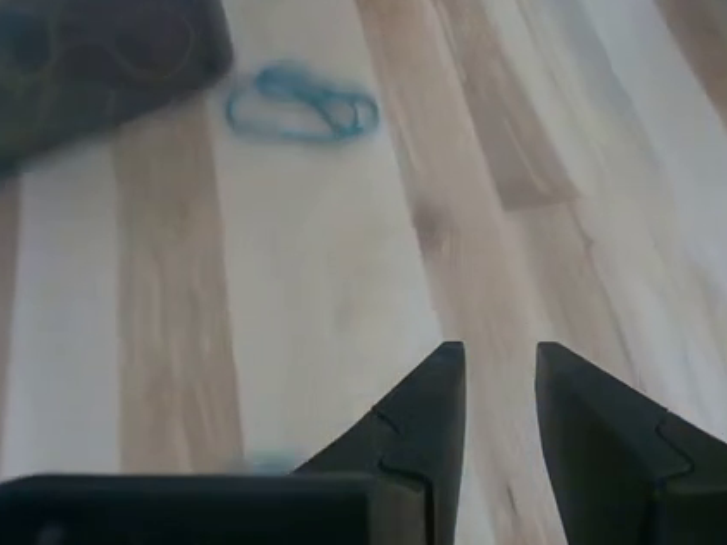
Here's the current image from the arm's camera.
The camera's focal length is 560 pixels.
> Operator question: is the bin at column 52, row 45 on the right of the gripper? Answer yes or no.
No
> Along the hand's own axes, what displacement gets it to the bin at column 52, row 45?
Left 17.5 centimeters, up 6.0 centimeters, forward 15.2 centimeters
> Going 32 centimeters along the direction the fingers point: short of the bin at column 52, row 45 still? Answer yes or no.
No
